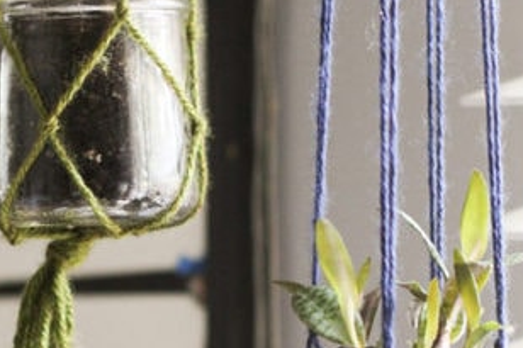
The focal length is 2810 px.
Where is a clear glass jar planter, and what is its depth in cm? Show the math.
Position in the image: (92, 126)
Endpoints: (68, 231), (106, 0)
Span in the image = √((106 − 68)² + (231 − 0)²) = 234 px
Actual span ≈ 8.2 cm
Distance = focal length × actual span ÷ span in the image = 2810 × 8.2 ÷ 234 = 98.5 cm
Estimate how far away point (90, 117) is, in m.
0.985
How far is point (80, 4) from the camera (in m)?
0.993
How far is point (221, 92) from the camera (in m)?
1.469
